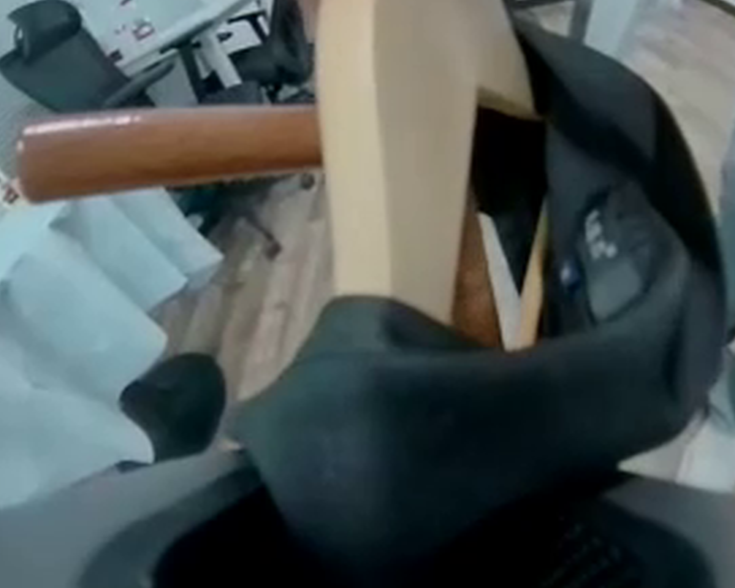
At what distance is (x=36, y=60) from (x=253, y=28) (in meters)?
1.22

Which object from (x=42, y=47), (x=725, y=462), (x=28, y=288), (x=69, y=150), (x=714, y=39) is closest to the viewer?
(x=69, y=150)

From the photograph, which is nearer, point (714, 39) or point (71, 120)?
point (71, 120)

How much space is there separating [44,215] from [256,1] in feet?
6.07

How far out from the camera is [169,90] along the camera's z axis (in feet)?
4.91

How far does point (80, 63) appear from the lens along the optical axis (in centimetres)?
115.9

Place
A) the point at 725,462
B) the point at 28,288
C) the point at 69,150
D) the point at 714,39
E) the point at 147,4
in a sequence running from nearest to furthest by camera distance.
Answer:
the point at 69,150
the point at 28,288
the point at 725,462
the point at 714,39
the point at 147,4

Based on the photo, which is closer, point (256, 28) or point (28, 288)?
point (28, 288)

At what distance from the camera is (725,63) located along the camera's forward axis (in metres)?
1.18

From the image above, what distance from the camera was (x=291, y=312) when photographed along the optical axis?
1204 millimetres

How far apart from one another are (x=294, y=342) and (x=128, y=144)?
3.573 ft

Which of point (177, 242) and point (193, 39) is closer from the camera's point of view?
point (177, 242)

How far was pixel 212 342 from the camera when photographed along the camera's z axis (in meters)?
1.25

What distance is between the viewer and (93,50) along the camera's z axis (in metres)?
1.23

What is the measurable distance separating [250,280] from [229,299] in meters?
0.10

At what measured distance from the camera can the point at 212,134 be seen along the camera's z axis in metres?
0.08

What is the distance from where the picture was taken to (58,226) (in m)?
0.53

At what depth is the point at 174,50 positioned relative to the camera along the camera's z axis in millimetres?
1381

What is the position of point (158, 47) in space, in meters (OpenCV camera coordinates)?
(-0.855, -0.965, 1.382)

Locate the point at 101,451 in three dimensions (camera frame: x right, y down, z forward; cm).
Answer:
(-42.9, 26.1, 59.6)

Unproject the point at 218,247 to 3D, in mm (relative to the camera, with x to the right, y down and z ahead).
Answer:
(-578, -172, 1539)

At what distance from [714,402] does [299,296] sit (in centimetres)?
105.5

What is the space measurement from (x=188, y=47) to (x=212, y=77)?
0.17m
